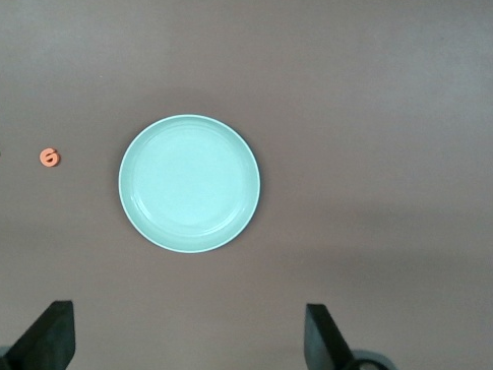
The blue plate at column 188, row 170 is on the left or the right of the end effector?
I'd say left.
how far forward must the claw go to be level with the blue plate
16.1 inches in the pointing direction.
